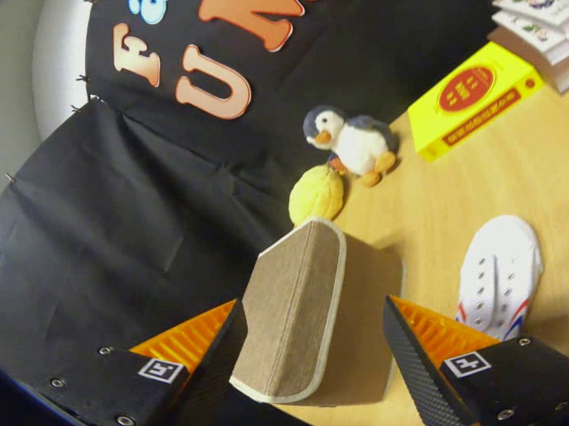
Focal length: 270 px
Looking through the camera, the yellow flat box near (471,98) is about 33 centimeters away.
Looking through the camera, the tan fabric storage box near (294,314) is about 26 centimeters away.
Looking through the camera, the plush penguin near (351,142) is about 54 centimeters away.
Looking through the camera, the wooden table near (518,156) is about 26 centimeters away.
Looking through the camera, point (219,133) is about 103 centimeters away.
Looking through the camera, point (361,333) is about 29 centimeters away.
